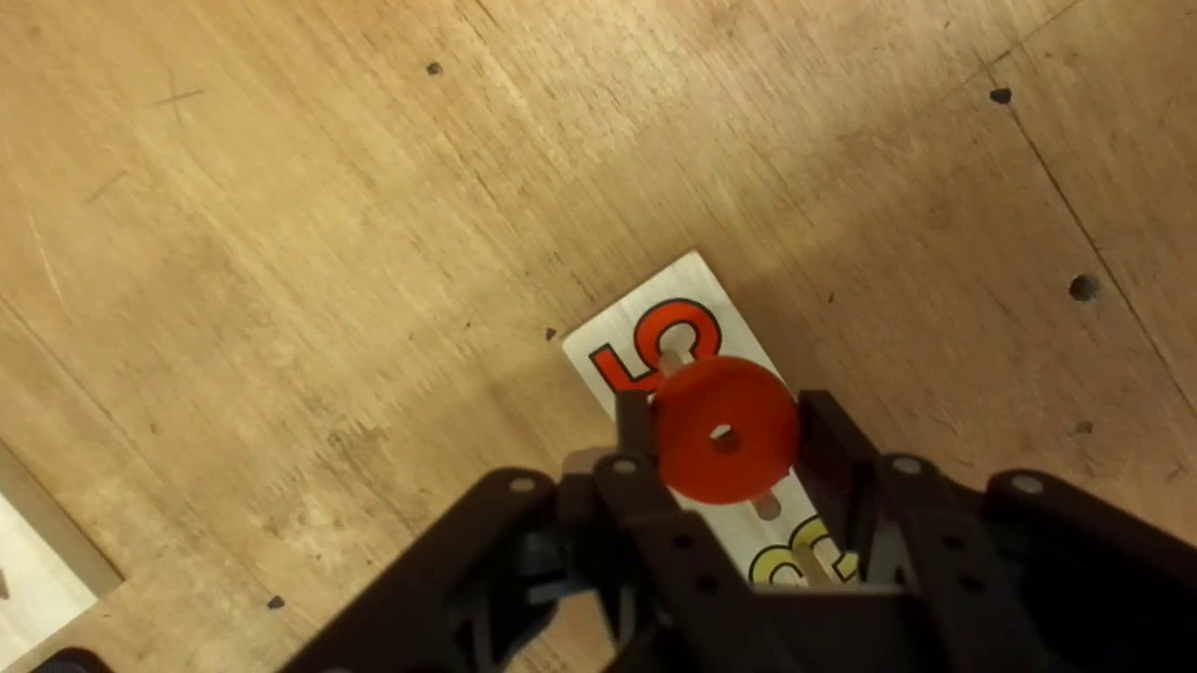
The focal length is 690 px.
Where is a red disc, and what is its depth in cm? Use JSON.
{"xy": [725, 414], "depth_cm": 16.1}
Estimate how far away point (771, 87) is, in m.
0.218
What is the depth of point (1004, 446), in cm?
23.9
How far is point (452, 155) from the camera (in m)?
0.223
